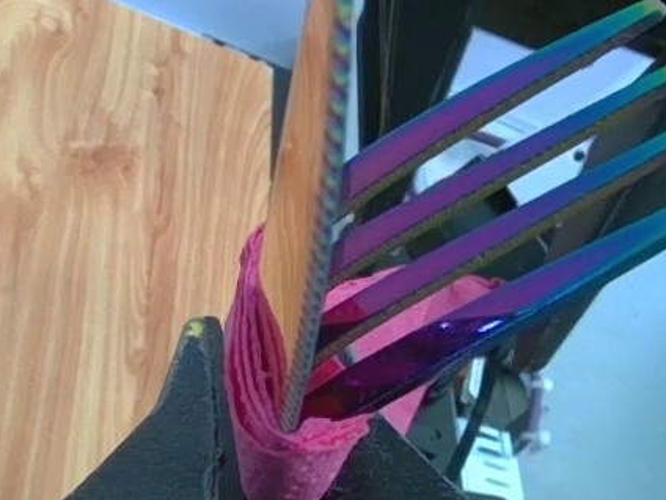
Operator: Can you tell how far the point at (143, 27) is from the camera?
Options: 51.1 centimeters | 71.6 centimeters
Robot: 71.6 centimeters
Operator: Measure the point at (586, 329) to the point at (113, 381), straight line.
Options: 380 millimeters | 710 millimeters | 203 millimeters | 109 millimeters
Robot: 380 millimeters
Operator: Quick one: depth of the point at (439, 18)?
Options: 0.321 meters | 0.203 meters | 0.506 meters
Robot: 0.203 meters
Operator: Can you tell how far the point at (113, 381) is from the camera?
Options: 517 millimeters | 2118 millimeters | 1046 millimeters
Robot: 517 millimeters
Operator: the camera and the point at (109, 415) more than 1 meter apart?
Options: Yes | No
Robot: No
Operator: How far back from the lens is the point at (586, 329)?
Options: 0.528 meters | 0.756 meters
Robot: 0.756 meters
